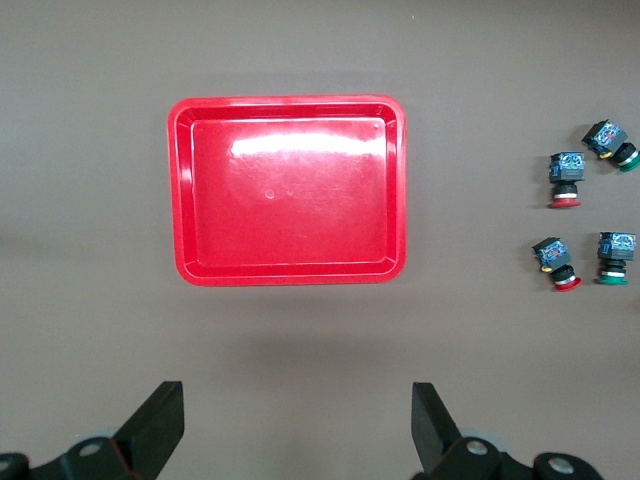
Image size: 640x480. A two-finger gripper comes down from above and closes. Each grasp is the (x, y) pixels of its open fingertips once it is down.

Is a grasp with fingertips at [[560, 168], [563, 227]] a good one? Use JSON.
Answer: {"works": false, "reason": "finger_hits_object"}

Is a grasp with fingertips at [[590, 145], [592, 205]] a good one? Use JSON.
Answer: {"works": false, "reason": "misses"}

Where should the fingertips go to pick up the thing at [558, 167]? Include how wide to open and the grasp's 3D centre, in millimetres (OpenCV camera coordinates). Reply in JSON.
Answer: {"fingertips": [[562, 209], [566, 149]], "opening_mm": 90, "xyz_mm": [366, -98, 583]}

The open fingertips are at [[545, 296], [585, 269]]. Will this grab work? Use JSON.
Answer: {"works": true}

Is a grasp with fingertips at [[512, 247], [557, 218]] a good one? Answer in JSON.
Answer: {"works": false, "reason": "misses"}

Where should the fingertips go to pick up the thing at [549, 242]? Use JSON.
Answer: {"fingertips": [[525, 274], [575, 246]]}

